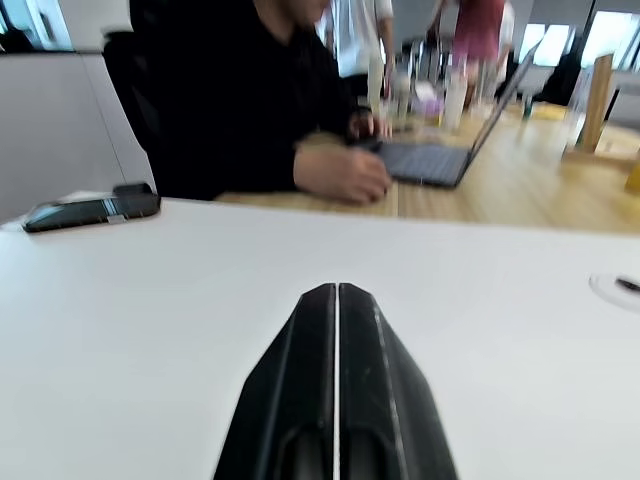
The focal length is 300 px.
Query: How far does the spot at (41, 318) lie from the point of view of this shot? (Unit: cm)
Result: 23.7cm
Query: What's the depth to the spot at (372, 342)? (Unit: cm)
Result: 6.6cm
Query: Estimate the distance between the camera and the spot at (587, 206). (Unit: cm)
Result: 42.1cm
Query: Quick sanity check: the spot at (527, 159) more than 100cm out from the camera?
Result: no
